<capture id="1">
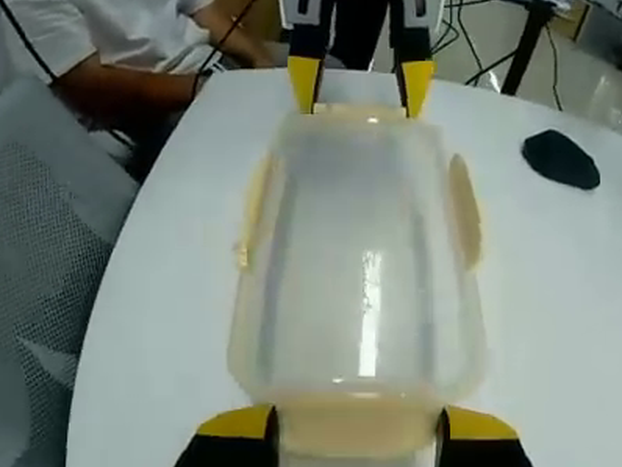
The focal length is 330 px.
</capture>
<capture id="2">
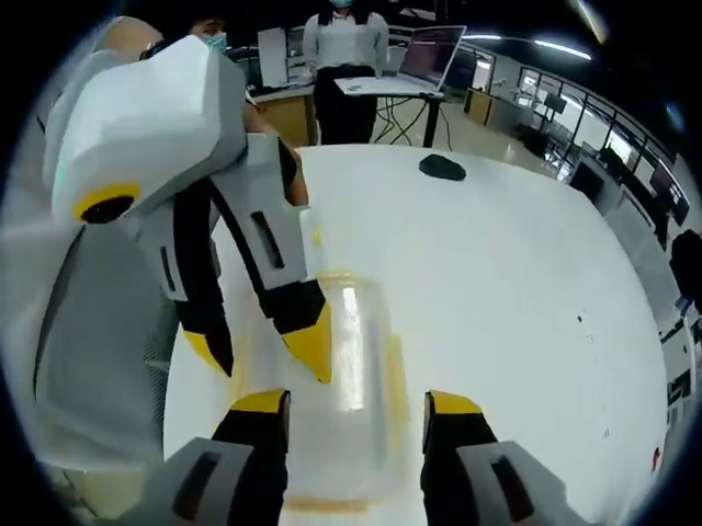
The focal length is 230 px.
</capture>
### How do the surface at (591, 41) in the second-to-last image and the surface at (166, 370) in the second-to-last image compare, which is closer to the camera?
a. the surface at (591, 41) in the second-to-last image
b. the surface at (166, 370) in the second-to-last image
b. the surface at (166, 370) in the second-to-last image

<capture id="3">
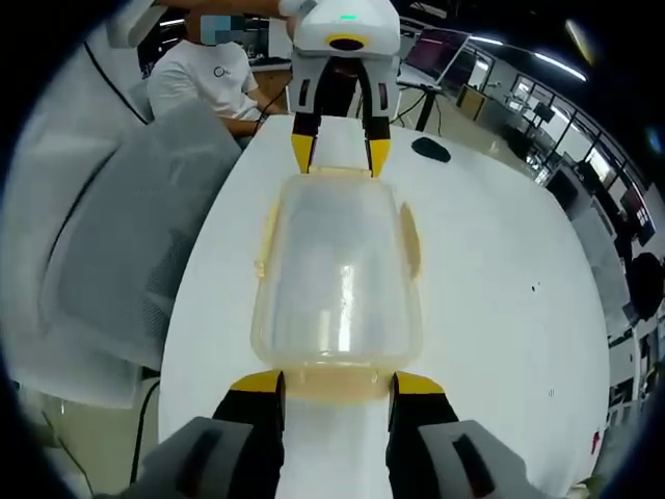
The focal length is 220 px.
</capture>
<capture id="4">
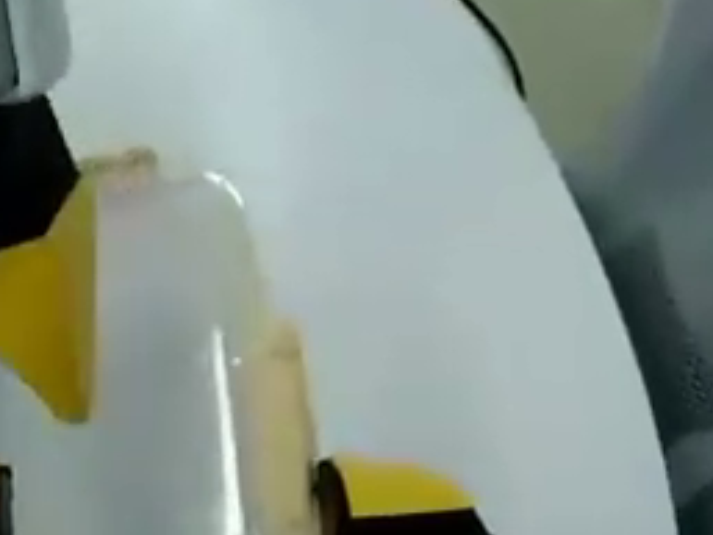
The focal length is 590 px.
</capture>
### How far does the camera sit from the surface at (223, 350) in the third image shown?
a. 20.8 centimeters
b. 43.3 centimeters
a. 20.8 centimeters

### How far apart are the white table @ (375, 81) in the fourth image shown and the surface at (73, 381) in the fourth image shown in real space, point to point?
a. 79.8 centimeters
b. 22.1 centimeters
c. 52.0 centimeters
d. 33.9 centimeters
b. 22.1 centimeters

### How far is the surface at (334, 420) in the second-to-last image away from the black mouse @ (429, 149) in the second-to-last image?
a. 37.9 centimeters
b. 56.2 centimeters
b. 56.2 centimeters

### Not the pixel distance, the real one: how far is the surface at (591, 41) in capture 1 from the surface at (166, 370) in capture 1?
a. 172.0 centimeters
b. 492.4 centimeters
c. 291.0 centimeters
b. 492.4 centimeters

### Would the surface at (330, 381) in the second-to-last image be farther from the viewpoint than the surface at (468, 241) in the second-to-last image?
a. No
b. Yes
a. No

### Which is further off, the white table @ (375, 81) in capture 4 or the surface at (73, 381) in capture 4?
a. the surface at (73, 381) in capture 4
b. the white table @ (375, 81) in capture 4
b. the white table @ (375, 81) in capture 4

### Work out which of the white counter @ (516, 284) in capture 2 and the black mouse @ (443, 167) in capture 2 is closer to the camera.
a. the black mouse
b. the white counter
b. the white counter

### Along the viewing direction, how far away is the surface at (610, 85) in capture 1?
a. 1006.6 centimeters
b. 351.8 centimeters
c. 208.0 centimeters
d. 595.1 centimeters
c. 208.0 centimeters

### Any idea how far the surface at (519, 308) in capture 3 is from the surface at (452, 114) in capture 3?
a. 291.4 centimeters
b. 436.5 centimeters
b. 436.5 centimeters

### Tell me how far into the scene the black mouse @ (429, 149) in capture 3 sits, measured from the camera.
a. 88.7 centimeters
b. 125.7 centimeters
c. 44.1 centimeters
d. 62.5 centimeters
c. 44.1 centimeters

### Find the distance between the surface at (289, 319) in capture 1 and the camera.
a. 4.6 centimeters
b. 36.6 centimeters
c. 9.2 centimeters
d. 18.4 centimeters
d. 18.4 centimeters

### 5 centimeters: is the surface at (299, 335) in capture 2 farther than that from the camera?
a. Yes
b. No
a. Yes

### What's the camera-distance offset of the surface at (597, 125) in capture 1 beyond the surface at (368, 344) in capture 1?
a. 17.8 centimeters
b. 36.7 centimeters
a. 17.8 centimeters

